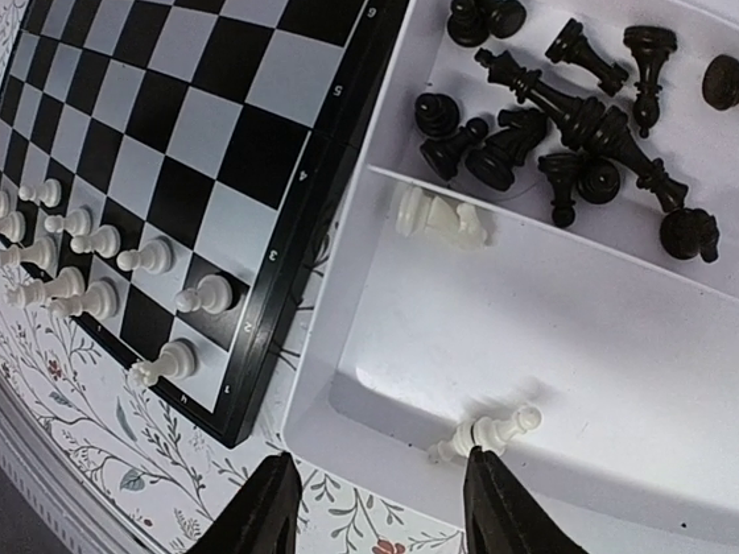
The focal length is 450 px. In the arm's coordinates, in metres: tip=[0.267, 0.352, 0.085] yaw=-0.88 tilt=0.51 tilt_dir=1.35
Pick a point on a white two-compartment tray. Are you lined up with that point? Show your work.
White two-compartment tray: at (653, 359)
Going straight down, the gripper lands at: (441, 374)
Error right in the picture ~ 0.080 m
Error up in the picture ~ 0.007 m
Picture right, in the arm's axes = (cos(yaw), sin(yaw)) = (cos(-0.88), sin(-0.88)) = (0.637, -0.771)
Picture up, in the arm's axes = (-sin(yaw), cos(yaw)) = (0.771, 0.637)
Move = error right * picture right + error up * picture up = 0.080 * (0.637, -0.771) + 0.007 * (0.771, 0.637) = (0.056, -0.057) m
Target = tip + move = (0.267, 0.352) + (0.056, -0.057) = (0.323, 0.295) m
Distance to move = sqrt(0.056**2 + (-0.057)**2) = 0.080 m
Lined up (within 0.02 m)? 0.080 >= 0.02, so no
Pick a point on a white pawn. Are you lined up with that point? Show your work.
White pawn: at (214, 296)
Going straight down, the gripper lands at: (441, 374)
Error right in the picture ~ -0.082 m
Error up in the picture ~ 0.031 m
Picture right, in the arm's axes = (cos(yaw), sin(yaw)) = (cos(-0.88), sin(-0.88)) = (0.637, -0.771)
Picture up, in the arm's axes = (-sin(yaw), cos(yaw)) = (0.771, 0.637)
Move = error right * picture right + error up * picture up = -0.082 * (0.637, -0.771) + 0.031 * (0.771, 0.637) = (-0.028, 0.083) m
Target = tip + move = (0.267, 0.352) + (-0.028, 0.083) = (0.239, 0.435) m
Distance to move = sqrt((-0.028)**2 + 0.083**2) = 0.088 m
Lined up (within 0.02 m)? 0.088 >= 0.02, so no
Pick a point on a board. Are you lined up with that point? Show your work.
Board: at (193, 75)
Going straight down, the gripper lands at: (441, 374)
Error right in the picture ~ -0.097 m
Error up in the picture ~ 0.123 m
Picture right, in the arm's axes = (cos(yaw), sin(yaw)) = (cos(-0.88), sin(-0.88)) = (0.637, -0.771)
Picture up, in the arm's axes = (-sin(yaw), cos(yaw)) = (0.771, 0.637)
Move = error right * picture right + error up * picture up = -0.097 * (0.637, -0.771) + 0.123 * (0.771, 0.637) = (0.033, 0.153) m
Target = tip + move = (0.267, 0.352) + (0.033, 0.153) = (0.300, 0.505) m
Distance to move = sqrt(0.033**2 + 0.153**2) = 0.157 m
Lined up (within 0.02 m)? 0.157 >= 0.02, so no
